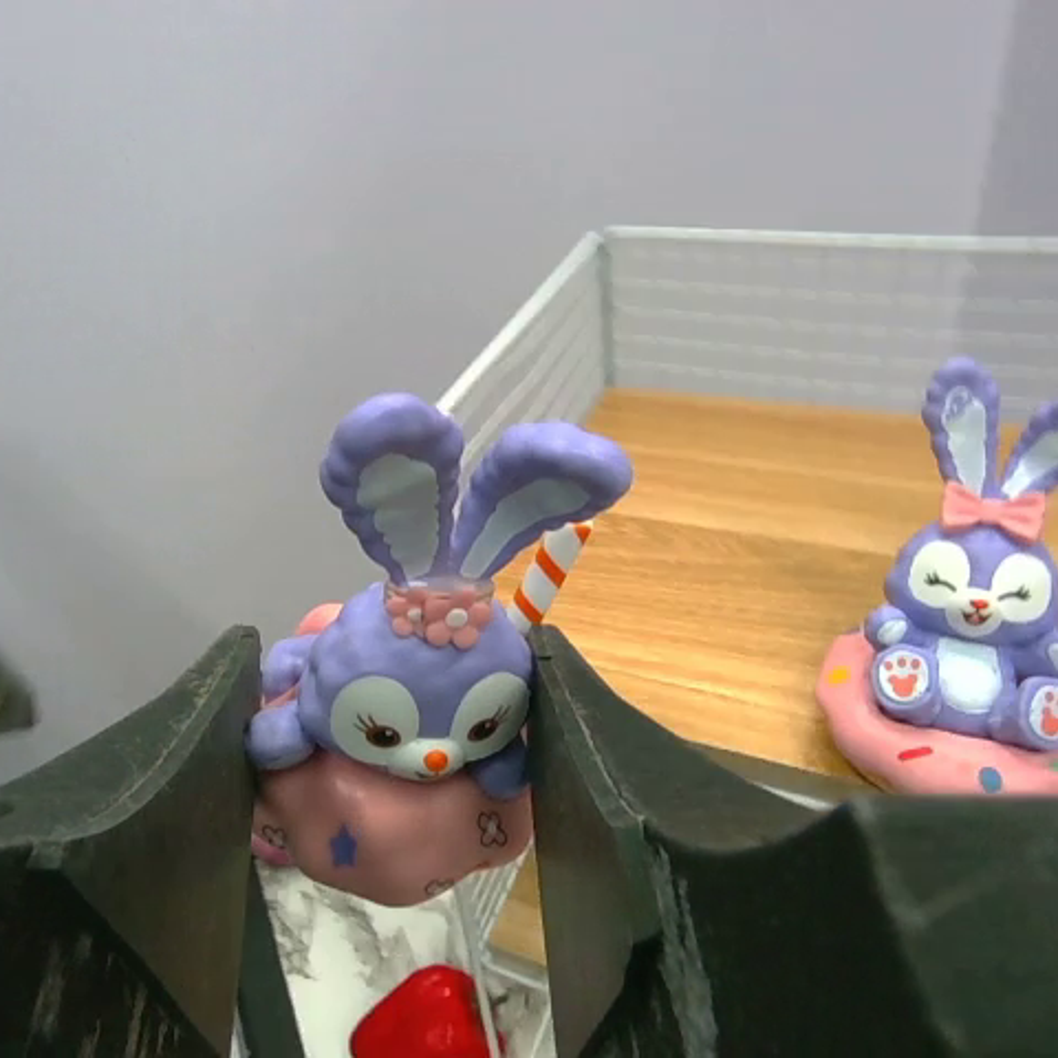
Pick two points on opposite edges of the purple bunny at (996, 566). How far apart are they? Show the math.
True size ≈ 7.6 cm
Endpoints: (959, 732), (1029, 422)
Size in pixels = √((1029 − 959)² + (732 − 422)²) = 318 px
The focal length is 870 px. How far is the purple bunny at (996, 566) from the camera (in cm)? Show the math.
Depth = focal length × true size / size in pixels = 870 × 7.6 / 318 = 20.8 cm
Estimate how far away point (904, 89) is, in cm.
61.1
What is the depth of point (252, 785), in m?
0.126
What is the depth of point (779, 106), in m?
0.579
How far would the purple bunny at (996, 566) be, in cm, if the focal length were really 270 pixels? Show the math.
Depth = focal length × true size / size in pixels = 270 × 7.6 / 318 = 6.5 cm
